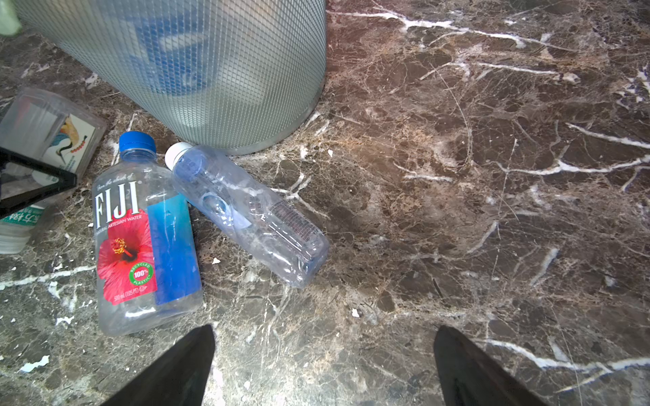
How far left or right of the fingertips is the bottle at <147, 267>? Give it in cm.
Answer:
Left by 13.4 centimeters
how far to strafe and how far to raise or lower to aim at the white cap
Give it in cm.
Answer:
Left by 14.0 centimeters, up by 3.6 centimeters
Is the gripper going to be short of the white cap even after moving 30 centimeters in the direction it points?
Answer:
No
How much further along its pointing direction must the tool tip go to reach the level of the bottle at <147, 267>? Give it in cm.
Answer:
About 8.0 centimeters
